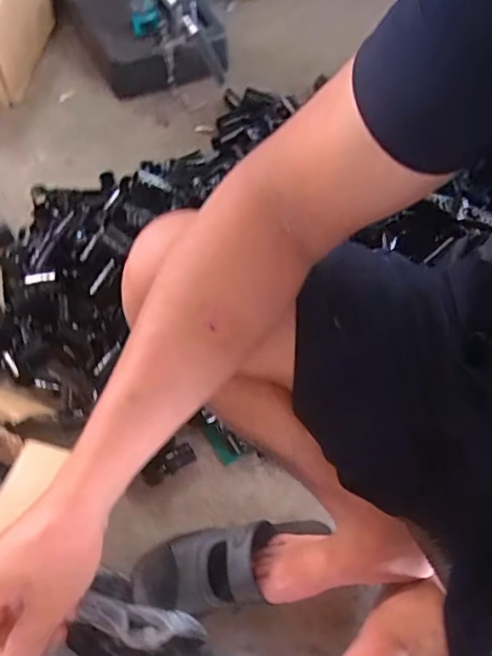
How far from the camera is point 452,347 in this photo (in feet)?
1.586

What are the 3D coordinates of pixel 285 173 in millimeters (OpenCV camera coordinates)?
(24, -84, 360)

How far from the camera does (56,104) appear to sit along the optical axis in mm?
1206

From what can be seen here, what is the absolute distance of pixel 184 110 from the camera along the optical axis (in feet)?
4.000

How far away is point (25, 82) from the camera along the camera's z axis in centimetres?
120.0

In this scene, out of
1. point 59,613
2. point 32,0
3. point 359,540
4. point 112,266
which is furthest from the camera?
point 32,0

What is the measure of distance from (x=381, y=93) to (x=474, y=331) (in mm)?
241

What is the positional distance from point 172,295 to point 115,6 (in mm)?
1166

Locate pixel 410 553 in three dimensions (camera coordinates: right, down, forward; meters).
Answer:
(0.191, 0.262, 0.559)

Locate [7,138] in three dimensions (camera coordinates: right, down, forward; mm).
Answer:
(-444, -319, 1112)

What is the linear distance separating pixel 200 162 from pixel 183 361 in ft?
2.627

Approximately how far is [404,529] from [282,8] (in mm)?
1253

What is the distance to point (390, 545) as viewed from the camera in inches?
22.04

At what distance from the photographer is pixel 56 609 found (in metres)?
0.312

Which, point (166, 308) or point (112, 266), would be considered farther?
point (112, 266)

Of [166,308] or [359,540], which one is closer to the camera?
[166,308]

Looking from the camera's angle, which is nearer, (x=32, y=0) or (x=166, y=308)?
(x=166, y=308)

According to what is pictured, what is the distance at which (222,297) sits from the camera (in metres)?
0.369

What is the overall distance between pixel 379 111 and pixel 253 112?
0.862 metres

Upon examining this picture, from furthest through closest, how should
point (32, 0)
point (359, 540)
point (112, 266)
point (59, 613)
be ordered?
point (32, 0) → point (112, 266) → point (359, 540) → point (59, 613)

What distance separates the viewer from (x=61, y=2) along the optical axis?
4.486 ft

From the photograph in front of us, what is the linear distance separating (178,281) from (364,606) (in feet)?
1.707

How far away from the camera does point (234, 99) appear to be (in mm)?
1223
